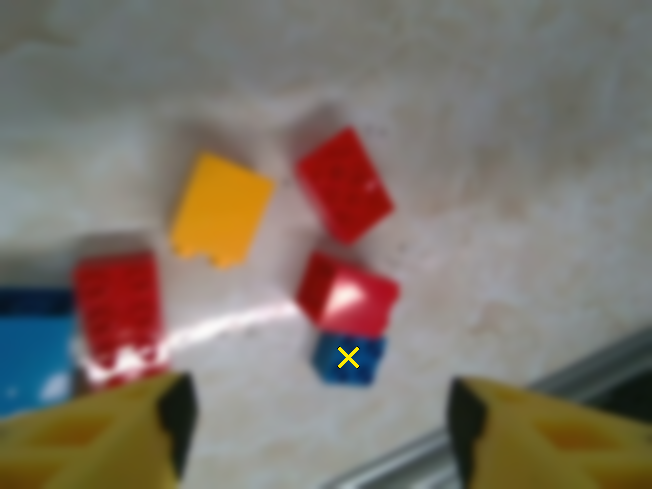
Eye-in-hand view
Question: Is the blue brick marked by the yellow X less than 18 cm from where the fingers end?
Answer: Yes.

